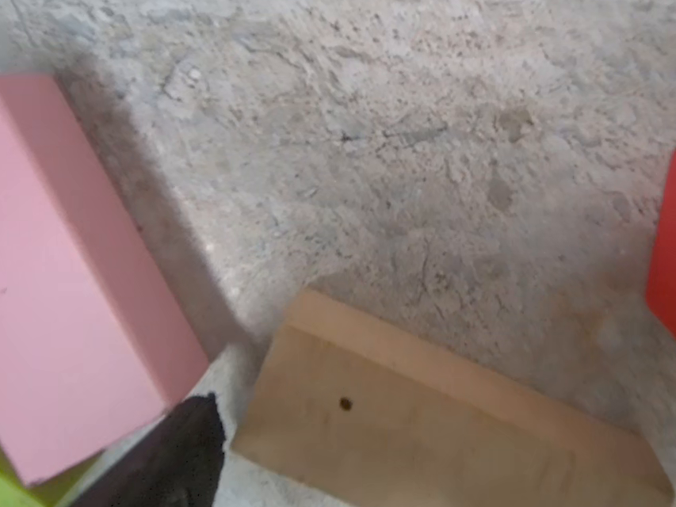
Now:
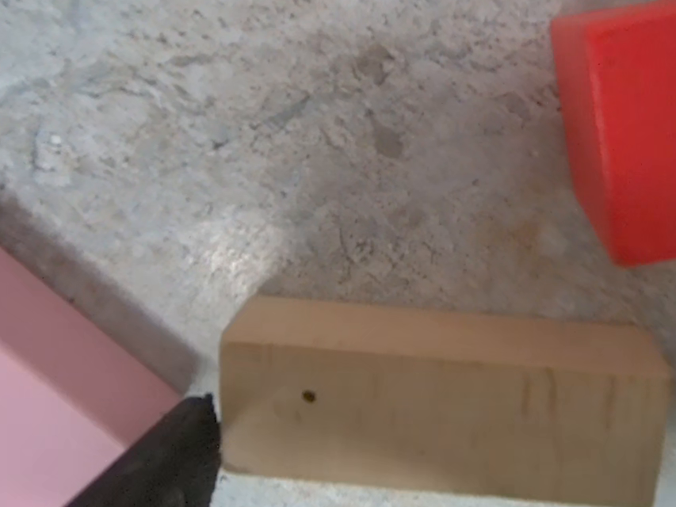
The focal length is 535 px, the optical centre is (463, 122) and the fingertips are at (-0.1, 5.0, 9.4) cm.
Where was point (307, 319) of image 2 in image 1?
[365, 330]
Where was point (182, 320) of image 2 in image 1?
[241, 286]
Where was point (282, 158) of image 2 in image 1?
[400, 172]
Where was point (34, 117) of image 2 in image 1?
[183, 46]
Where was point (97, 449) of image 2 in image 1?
[134, 391]
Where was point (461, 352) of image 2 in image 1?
[500, 411]
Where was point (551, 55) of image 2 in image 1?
[666, 174]
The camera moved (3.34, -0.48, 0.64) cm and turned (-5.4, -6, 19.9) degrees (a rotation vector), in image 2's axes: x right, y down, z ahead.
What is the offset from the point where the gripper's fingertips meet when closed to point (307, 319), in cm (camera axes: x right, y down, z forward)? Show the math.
In image 1: (365, 330)
Lens distortion: small
With the camera's turn undone = (365, 330) rotated by (5.4, 6, -19.9) degrees = (488, 284)
Shift in x = 488 − 307 = 181 px
Pixels from centre = 488 − 463 = 25 px
Depth = (focal length × move right − pixels from centre × move ahead) / shift = (535 × 3.34 − 25 × 0.64) / 181 = (1786.9 − 16) / 181 = 1770.9 / 181 = 9.8 cm
Right of the camera ≈ -2.8 cm
Down from the camera ≈ 3.3 cm
From the fingertips = (right, down, depth) − fingertips = (-2.8, 3.3, 9.8) − (-0.1, 5.0, 9.4) = (-2.7, -1.7, 0.4) cm
Is that point where the fingertips would close? maybe
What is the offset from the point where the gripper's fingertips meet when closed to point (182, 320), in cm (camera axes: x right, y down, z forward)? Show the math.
In image 1: (241, 286)
Lens distortion: small
With the camera's turn undone = (241, 286) rotated by (5.4, 6, -19.9) degrees = (364, 281)
Shift in x = 364 − 182 = 182 px
Pixels from centre = 364 − 463 = -99 px
Depth = (focal length × move right − pixels from centre × move ahead) / shift = (535 × 3.34 − (-99) × 0.64) / 182 = (1786.9 − (-63.36)) / 182 = 1850.26 / 182 = 10.2 cm
Right of the camera ≈ -5.3 cm
Down from the camera ≈ 3.5 cm
From the fingertips = (right, down, depth) − fingertips = (-5.3, 3.5, 10.2) − (-0.1, 5.0, 9.4) = (-5.2, -1.5, 0.8) cm
Is that point where the fingertips would close? no
